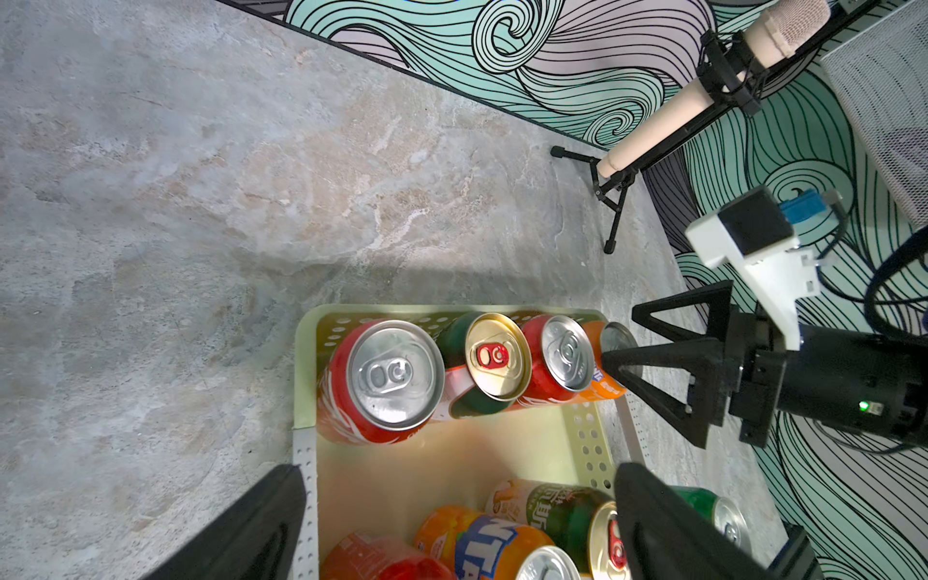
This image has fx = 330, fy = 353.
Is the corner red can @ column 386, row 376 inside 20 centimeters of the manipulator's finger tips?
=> Yes.
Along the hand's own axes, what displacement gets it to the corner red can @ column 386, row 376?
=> 3.7 centimeters left / 2.3 centimeters down / 7.1 centimeters forward.
